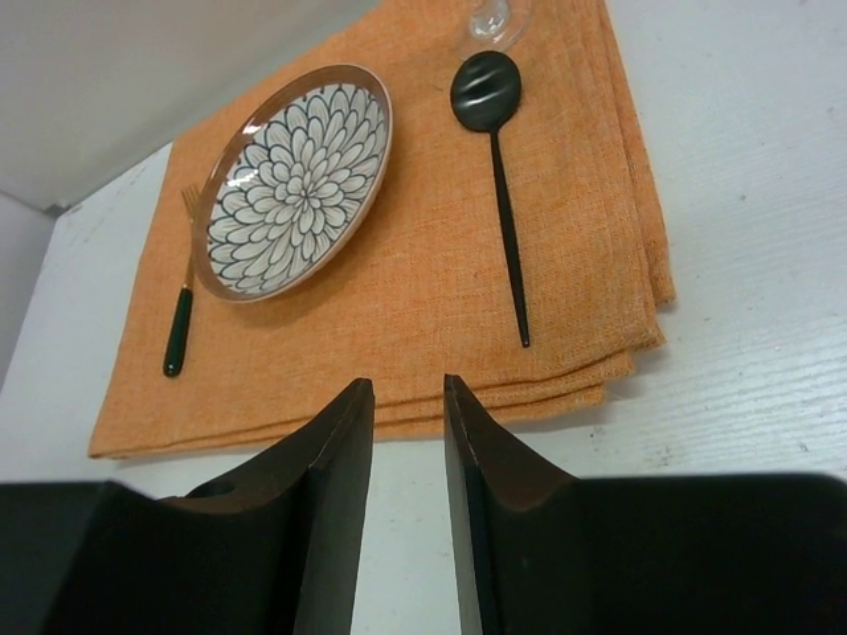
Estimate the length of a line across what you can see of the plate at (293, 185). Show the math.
True size ≈ 20.1 cm
Opposite edges: (215, 294), (372, 74)
Size in the image = sqrt((372 - 215)^2 + (294 - 74)^2) = 270 px
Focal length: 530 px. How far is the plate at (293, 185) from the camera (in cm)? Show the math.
Depth = focal length * true size / size in the image = 530 * 20.1 / 270 = 39.5 cm
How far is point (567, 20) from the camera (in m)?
0.332
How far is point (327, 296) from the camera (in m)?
0.364
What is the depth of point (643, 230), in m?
0.265
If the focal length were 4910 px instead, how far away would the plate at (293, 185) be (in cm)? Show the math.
Depth = focal length * true size / size in the image = 4910 * 20.1 / 270 = 365.5 cm
